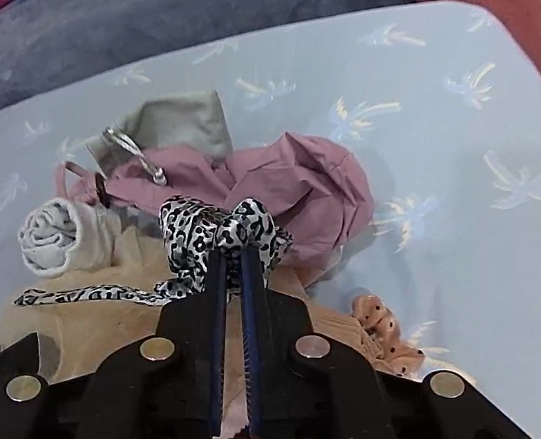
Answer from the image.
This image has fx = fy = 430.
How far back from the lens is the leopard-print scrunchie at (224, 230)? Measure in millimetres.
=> Looks like 145 millimetres.
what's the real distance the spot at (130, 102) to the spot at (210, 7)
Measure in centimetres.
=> Looks like 23.4 centimetres.
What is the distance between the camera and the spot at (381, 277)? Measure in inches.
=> The spot at (381, 277) sits about 9.2 inches away.
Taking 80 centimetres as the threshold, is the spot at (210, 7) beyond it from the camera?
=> No.
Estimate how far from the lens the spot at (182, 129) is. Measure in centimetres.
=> Depth: 25.3 centimetres.
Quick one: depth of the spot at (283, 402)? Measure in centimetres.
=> It's 7.5 centimetres away.
